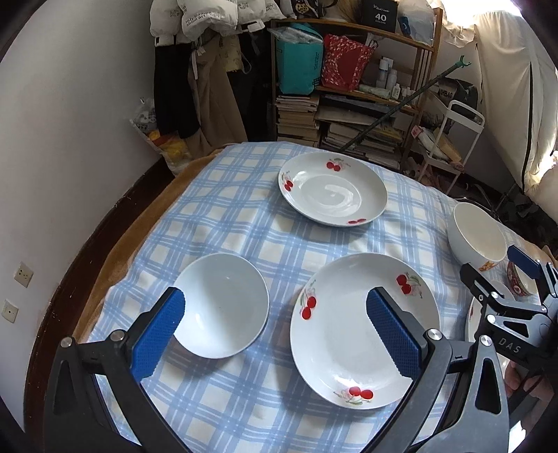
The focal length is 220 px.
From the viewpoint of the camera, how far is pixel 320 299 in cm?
24.3

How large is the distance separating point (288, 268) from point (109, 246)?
40.57 inches

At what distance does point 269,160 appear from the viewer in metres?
0.432

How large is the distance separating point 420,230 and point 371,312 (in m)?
0.283

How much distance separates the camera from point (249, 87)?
90.2cm

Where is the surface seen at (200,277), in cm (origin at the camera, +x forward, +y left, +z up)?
(23.1, 8.6, -5.8)

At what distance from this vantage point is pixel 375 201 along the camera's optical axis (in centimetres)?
33.7

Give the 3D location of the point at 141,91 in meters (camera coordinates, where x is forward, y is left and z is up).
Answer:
(0.732, 0.647, 0.651)

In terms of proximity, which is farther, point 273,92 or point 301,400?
point 273,92

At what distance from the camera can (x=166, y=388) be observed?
169 millimetres

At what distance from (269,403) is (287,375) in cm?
4.0

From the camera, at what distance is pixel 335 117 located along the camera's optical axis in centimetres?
88.1

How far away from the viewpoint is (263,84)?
2.894 feet

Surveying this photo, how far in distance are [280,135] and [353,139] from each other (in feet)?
1.208

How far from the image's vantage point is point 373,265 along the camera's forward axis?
0.253 m

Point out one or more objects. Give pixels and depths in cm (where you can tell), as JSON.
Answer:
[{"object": "blue checked tablecloth", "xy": [244, 244], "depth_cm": 29.3}, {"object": "small red-sided bowl", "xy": [522, 281]}, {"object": "wall", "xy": [70, 139]}, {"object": "large white bowl", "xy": [476, 237]}]

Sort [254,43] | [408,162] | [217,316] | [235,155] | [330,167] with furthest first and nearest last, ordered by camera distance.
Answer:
[408,162]
[254,43]
[235,155]
[330,167]
[217,316]
